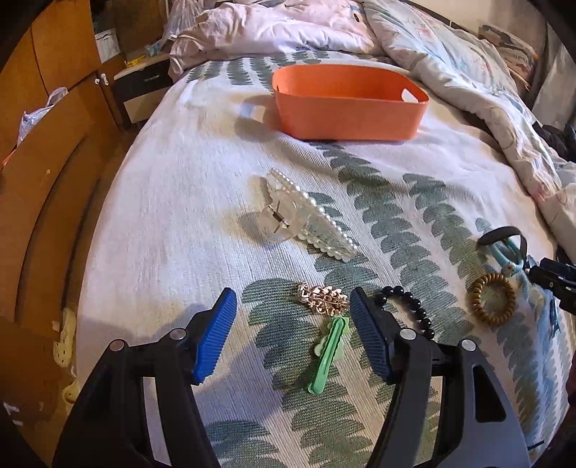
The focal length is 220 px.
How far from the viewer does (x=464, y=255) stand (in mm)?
169

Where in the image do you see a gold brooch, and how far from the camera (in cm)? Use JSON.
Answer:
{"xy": [323, 299], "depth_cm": 15.3}

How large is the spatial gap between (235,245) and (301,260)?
53 millimetres

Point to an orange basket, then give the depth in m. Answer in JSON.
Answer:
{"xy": [345, 108], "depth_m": 0.208}

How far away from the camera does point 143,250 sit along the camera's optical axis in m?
0.168

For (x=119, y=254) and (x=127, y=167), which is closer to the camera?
(x=119, y=254)

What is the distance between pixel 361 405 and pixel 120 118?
164.0 centimetres

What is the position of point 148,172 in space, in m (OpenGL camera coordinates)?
(-0.172, 0.076, -0.226)

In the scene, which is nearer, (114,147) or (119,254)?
(119,254)

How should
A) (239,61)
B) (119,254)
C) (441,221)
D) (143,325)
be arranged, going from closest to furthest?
(143,325) < (119,254) < (441,221) < (239,61)

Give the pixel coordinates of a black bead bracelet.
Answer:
(414,306)

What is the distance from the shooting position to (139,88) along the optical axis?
83.2 centimetres

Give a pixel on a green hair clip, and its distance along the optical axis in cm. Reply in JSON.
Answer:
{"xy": [326, 360], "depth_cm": 12.9}

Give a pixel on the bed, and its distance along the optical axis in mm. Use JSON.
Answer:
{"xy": [180, 187], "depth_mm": 204}

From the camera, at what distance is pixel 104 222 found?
0.200 m

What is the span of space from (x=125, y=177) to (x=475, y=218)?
0.441 m

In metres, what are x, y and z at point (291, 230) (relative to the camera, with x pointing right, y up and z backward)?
(0.002, 0.003, -0.172)

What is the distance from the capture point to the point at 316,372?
126mm

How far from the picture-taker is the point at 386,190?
207 mm

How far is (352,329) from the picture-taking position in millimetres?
146

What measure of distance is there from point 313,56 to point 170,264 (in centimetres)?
63.7

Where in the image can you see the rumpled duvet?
(450, 54)

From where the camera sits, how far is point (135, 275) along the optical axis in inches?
6.11
